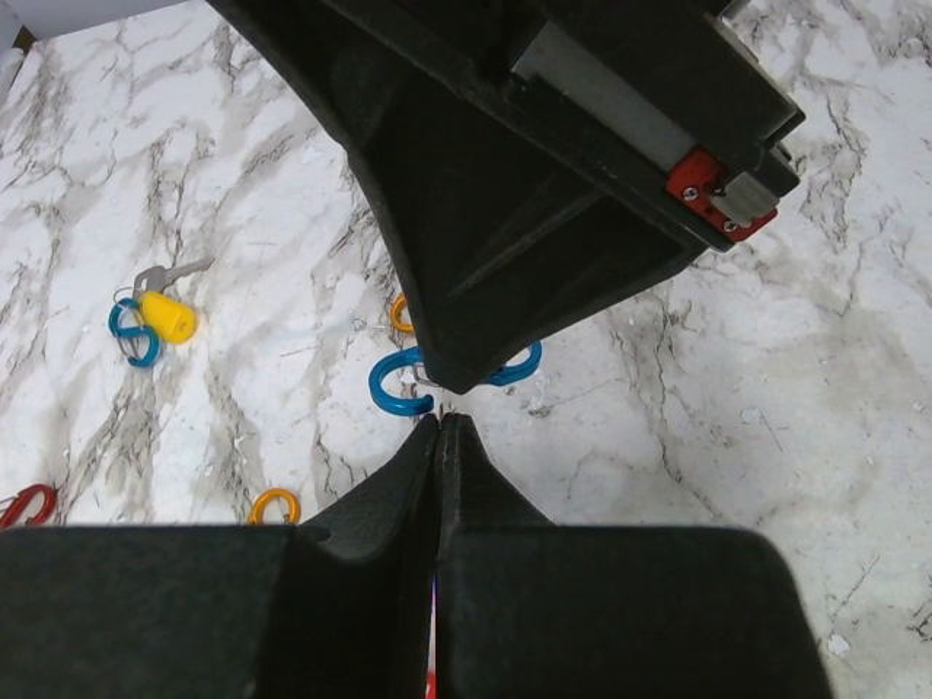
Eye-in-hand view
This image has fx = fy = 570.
Input: Let's figure out how wide the yellow key tag at (172, 321) is.
Output: roughly 2.0 cm
Input: What is the depth value of the blue clip at (137, 331)?
Output: roughly 32.1 cm
Input: Give me the direct distance from the yellow key tag at (172, 321) to the small metal key at (156, 277).
Output: roughly 4.7 cm
